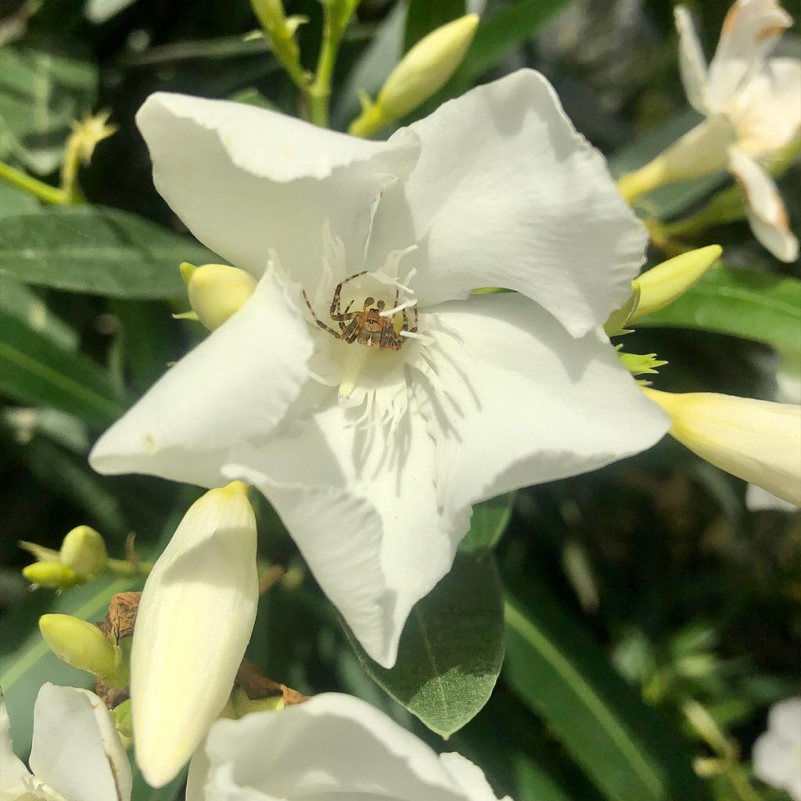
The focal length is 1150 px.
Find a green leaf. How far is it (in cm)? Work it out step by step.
Pixel: (449, 648)
Opposite edges: (419, 716), (488, 555)
Apparent size = √((488 - 419)² + (716 - 555)²) = 175 px
True size ≈ 1.6 cm
Depth = focal length · true size / apparent size = 1150 · 1.6 / 175 = 10.5 cm
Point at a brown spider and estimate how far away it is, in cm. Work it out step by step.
Pixel: (365, 321)
Opposite edges: (303, 299), (414, 332)
Apparent size = √((414 - 303)² + (332 - 299)²) = 116 px
True size ≈ 1.1 cm
Depth = focal length · true size / apparent size = 1150 · 1.1 / 116 = 10.9 cm
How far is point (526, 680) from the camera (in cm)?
14.3
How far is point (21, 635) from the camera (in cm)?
13.1
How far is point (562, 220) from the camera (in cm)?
9.2
